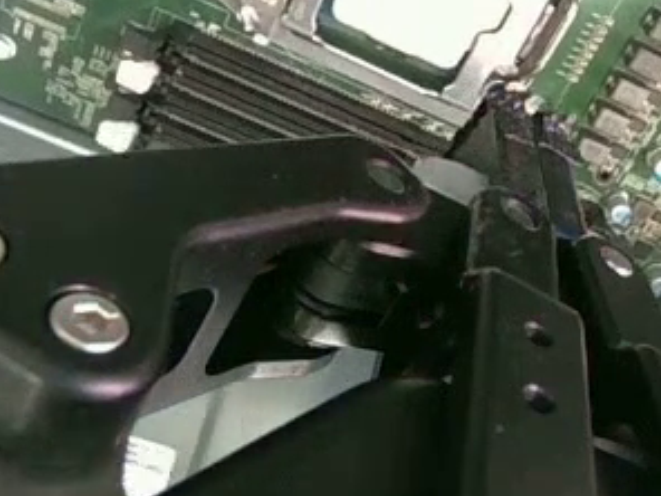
So how far away from us is pixel (18, 421) in this picture? Give it in mm. Reply in plain English. -> 70 millimeters from the camera.
Tell me if pixel (141, 304) is farther away than pixel (534, 191). True or false? -> False.
How far into the scene is pixel (106, 468), counting from the camera? Give it in mm. Reply in plain English. -> 75 millimeters.
Find the distance between pixel (271, 454) and the camera. Give it in mm. Reply in plain English. -> Approximately 75 millimeters.
Let me check the distance from pixel (18, 421) to pixel (534, 191). Give it in mm. Reply in plain English. -> It comes to 85 millimeters.
Give me the range from the camera to pixel (130, 266). Give it in mm. Reply in plain English. -> I'd estimate 79 millimeters.
